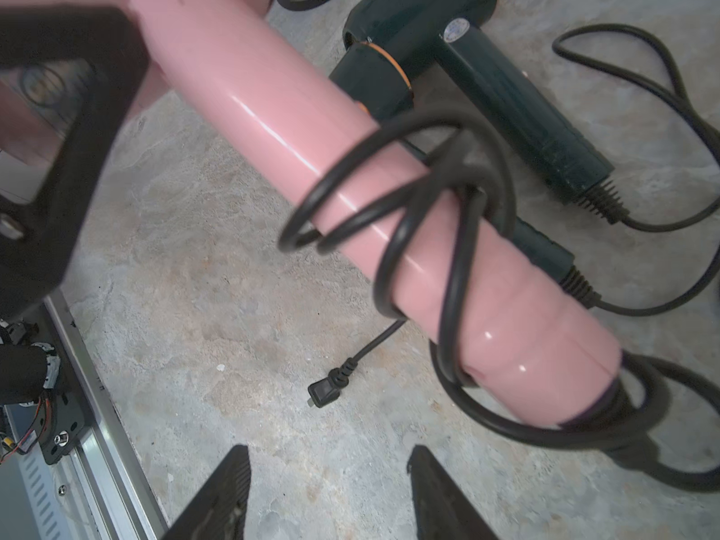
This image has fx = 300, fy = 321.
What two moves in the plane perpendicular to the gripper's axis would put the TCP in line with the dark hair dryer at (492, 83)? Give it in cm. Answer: 12.6 to the right and 11.4 up
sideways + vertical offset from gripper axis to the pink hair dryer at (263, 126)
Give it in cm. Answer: 1.9 to the left and 8.7 up
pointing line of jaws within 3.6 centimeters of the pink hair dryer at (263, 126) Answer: Nope.
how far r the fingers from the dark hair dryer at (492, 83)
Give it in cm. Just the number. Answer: 27.5
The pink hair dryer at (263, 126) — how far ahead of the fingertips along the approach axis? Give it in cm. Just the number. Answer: 3.5
